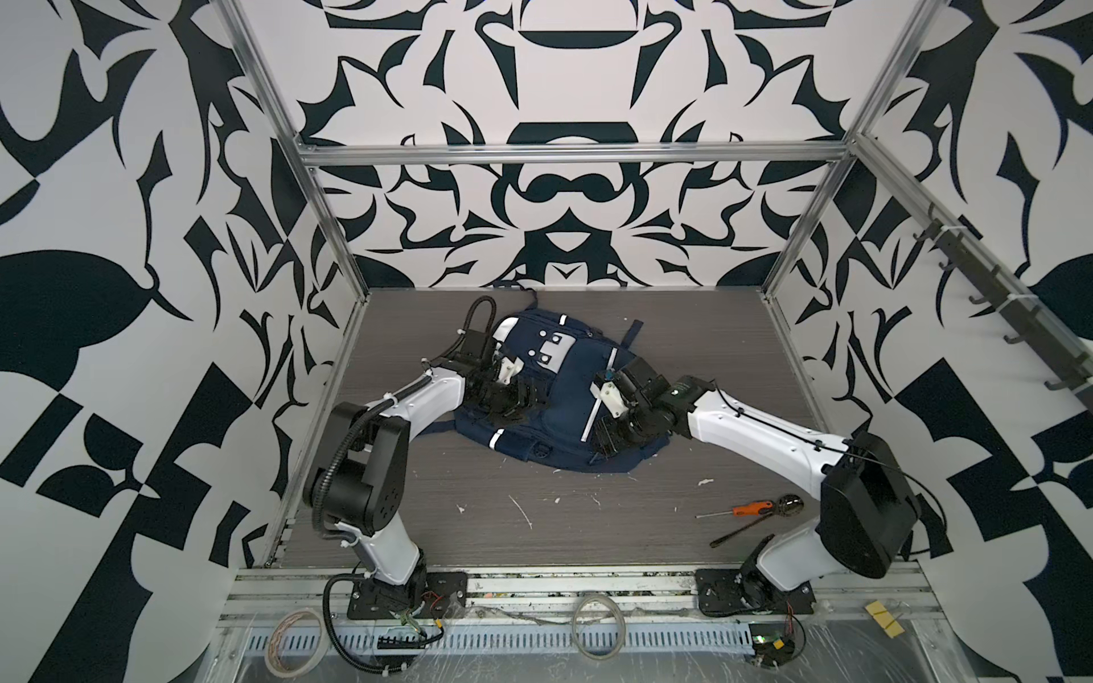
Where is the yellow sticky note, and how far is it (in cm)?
(884, 618), 72.1 cm
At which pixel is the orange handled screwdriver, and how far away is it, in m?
(742, 510), 0.835 m
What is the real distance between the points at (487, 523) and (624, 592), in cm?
28.0
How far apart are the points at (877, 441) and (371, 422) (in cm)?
57.1
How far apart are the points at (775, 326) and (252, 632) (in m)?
1.334
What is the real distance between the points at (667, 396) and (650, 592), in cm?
39.8
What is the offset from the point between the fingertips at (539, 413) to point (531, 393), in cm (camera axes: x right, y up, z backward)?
-1.4, 5.3, 7.4
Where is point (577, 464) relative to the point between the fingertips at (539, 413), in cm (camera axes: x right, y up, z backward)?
7.6, -9.8, 2.7
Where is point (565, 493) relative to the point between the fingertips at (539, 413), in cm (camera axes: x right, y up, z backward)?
5.2, -15.8, 1.9
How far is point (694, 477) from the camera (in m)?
0.893
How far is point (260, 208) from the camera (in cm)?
86.7
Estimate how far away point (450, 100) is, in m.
0.888
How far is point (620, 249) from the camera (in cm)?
119.5
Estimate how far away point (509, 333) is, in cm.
103.1
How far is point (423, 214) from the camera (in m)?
1.096
